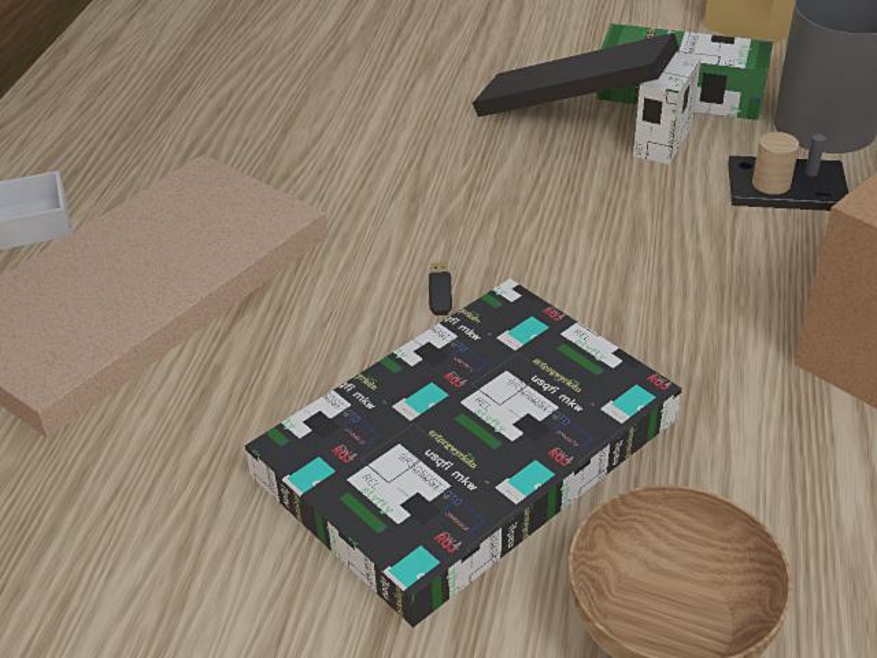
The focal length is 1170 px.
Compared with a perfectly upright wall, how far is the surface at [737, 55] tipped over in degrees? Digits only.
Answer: 90
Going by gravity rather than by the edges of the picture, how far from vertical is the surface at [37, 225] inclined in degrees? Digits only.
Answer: 0
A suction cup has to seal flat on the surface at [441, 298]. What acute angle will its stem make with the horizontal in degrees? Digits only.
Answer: 88
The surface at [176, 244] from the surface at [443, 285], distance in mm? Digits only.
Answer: 192
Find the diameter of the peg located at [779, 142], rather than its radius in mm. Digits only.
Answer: 28
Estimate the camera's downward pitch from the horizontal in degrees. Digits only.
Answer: 42
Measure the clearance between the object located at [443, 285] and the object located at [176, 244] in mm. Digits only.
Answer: 87
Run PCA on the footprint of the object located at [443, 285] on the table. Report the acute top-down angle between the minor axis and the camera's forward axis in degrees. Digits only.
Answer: 89
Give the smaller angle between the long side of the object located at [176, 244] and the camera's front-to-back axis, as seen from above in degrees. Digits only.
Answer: 40
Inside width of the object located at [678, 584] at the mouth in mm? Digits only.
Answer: 105
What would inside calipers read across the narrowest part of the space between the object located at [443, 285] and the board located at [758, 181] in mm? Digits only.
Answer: 226
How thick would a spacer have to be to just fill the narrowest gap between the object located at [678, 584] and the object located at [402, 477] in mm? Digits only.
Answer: 39
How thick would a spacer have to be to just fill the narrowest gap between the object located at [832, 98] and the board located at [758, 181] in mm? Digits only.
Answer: 21
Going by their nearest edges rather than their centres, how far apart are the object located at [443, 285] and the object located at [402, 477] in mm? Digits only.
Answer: 24
